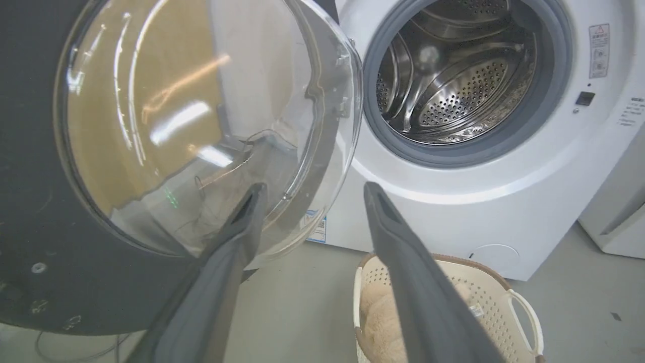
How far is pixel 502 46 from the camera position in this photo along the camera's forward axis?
0.612m

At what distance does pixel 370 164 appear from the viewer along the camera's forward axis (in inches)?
21.41

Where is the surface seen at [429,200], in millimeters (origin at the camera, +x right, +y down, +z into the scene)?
(244, 56, 542)

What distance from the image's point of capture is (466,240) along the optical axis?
1.877 ft

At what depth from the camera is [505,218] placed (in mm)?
516

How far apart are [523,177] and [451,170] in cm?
13.6

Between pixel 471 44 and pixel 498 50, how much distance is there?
2.73 inches

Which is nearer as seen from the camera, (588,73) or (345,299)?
(588,73)

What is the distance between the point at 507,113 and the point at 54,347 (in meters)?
1.073

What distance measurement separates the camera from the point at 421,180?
0.534 m

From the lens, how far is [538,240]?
1.724ft

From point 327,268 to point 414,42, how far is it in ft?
2.247

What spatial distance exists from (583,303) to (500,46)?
27.15 inches

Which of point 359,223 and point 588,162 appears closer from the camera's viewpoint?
point 588,162

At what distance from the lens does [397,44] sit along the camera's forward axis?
0.683 m

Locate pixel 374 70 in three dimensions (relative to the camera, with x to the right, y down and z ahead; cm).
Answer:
(10.0, -18.8, 43.9)

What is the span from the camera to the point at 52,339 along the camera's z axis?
0.510m

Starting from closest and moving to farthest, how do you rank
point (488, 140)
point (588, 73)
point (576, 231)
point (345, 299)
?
point (588, 73), point (488, 140), point (345, 299), point (576, 231)

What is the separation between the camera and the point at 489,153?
0.470 metres

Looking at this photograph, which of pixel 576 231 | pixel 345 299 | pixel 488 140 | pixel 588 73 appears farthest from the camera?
pixel 576 231

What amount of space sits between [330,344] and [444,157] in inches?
18.13

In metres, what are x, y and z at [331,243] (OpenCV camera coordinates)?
(0.034, 0.193, 0.691)
